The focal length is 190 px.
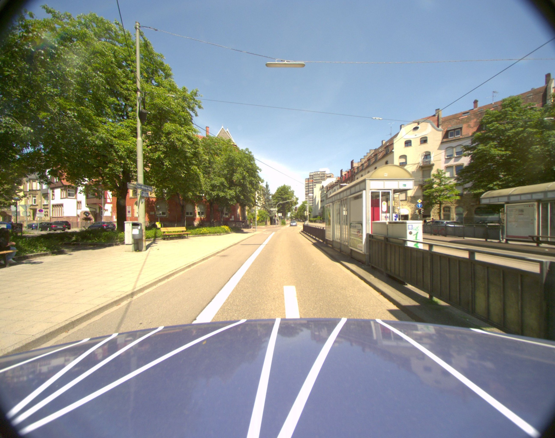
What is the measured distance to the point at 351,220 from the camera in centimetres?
665

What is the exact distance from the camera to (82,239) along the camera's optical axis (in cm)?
1111

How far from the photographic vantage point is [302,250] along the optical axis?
10320 millimetres

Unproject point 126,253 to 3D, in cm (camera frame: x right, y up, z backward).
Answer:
(-650, -139, -835)

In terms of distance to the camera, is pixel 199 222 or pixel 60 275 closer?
pixel 60 275

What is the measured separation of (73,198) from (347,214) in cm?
5767

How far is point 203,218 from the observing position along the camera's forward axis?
36496 millimetres

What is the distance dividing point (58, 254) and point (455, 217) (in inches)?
1851

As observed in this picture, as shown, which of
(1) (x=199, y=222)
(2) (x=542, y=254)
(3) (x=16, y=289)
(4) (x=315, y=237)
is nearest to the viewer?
(3) (x=16, y=289)

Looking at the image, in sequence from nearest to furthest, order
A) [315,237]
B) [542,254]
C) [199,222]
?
1. [542,254]
2. [315,237]
3. [199,222]

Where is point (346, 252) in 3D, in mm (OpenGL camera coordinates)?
(2587, -1173, -7367)

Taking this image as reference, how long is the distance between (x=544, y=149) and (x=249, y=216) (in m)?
39.8

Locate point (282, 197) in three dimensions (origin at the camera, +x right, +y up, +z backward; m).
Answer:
(1.33, 7.56, -63.62)

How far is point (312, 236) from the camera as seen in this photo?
674 inches

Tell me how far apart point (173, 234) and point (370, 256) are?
13.6 m

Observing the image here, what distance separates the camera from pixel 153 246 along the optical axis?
11036mm

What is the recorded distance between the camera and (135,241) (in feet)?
26.8

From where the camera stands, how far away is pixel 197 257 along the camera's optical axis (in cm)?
835

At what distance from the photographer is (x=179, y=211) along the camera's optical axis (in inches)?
1336

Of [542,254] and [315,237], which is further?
[315,237]

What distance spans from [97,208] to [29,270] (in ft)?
160

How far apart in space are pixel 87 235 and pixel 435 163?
156ft

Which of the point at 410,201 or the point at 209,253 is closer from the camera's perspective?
the point at 209,253
